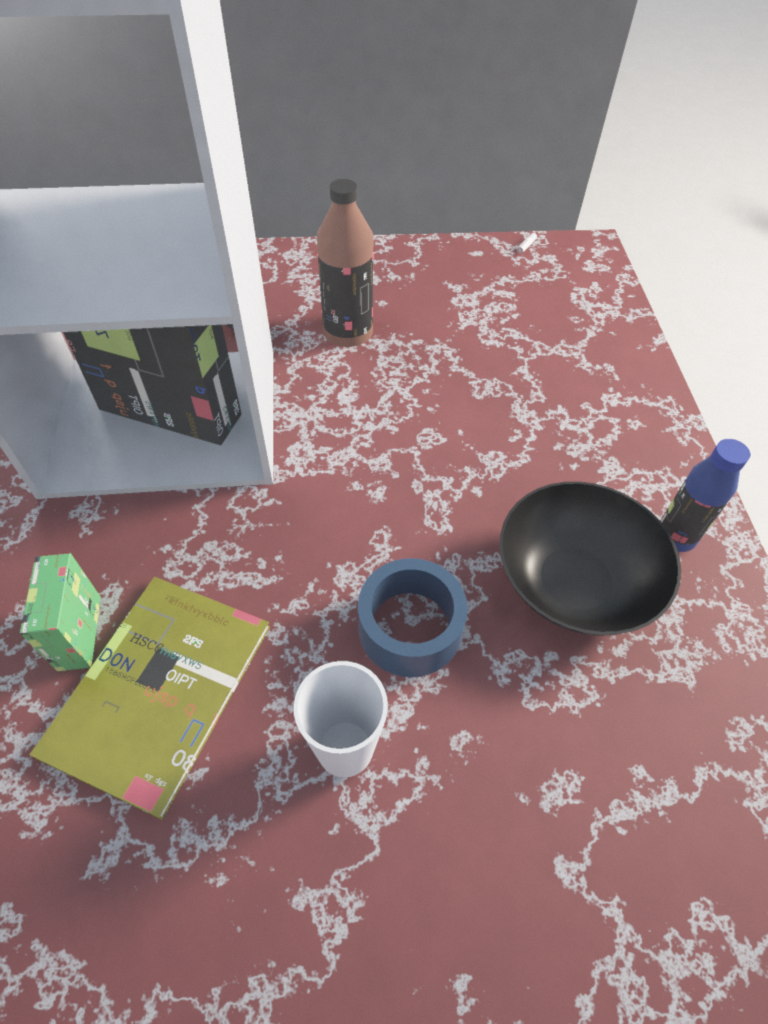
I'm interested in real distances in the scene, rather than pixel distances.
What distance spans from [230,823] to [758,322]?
2121 mm

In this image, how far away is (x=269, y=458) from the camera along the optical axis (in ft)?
2.407

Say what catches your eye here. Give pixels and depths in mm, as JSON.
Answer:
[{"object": "book", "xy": [153, 696], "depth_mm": 603}]

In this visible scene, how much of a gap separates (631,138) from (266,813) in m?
2.953

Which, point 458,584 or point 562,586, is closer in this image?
point 458,584

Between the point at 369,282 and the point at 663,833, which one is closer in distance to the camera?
the point at 663,833

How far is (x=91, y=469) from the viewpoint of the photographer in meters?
0.754

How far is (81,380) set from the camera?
834mm

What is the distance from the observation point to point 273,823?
0.554m

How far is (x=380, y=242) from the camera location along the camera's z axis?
1.027 meters

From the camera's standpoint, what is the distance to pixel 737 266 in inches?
86.85

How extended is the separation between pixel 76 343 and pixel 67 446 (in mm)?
123

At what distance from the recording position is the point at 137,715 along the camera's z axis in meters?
0.593

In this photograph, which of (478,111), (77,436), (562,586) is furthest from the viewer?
(478,111)

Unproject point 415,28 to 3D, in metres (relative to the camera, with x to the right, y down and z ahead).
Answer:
(0.046, -0.703, 0.980)

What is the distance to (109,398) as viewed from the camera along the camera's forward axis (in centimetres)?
77.8

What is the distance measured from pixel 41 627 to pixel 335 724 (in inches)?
10.29

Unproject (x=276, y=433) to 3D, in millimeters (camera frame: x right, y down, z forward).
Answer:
(-127, -93, 800)
